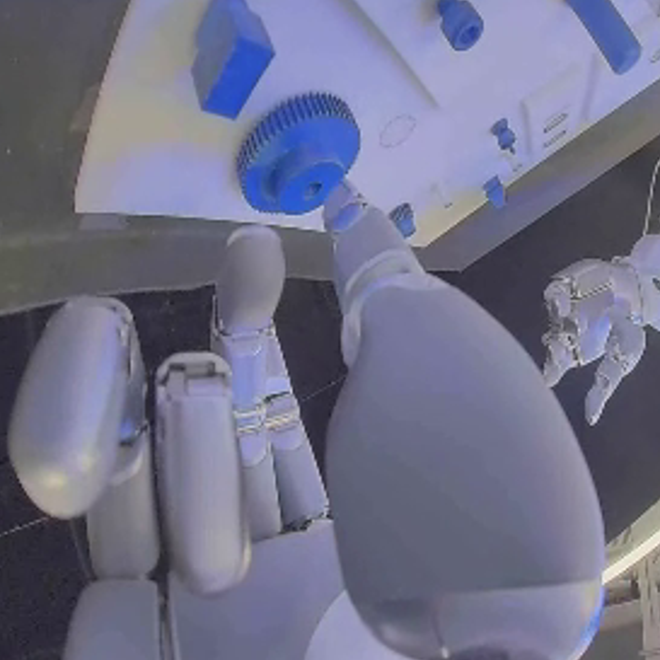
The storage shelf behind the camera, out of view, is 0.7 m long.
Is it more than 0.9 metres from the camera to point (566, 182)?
no

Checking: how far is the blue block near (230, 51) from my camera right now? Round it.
I'd say 0.07 metres.

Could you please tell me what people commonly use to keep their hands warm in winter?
Gloves or mittens

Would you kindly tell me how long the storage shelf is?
It is 0.7 m long.

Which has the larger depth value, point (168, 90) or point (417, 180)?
Point (417, 180), I'd say.

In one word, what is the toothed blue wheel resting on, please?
Board

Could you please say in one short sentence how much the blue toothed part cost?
I'm sorry, but the photo can't tell me its price.

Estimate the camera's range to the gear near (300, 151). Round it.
I'd estimate 0.13 metres.

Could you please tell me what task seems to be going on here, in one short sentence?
A robot hand seems to be reaching for one of the parts on a board.

